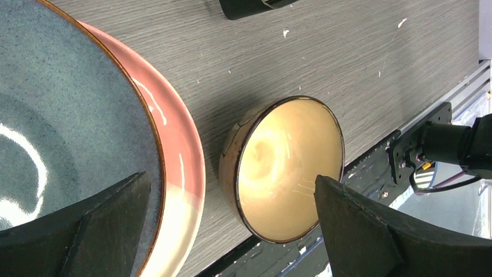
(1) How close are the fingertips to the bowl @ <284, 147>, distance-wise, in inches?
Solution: 6.7 in
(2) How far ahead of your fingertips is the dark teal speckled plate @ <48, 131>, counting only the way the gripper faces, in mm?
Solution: 25 mm
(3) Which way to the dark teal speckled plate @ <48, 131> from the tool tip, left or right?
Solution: left
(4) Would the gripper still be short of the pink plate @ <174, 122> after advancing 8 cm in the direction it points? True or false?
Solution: false
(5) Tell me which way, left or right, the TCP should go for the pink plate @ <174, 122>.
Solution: left
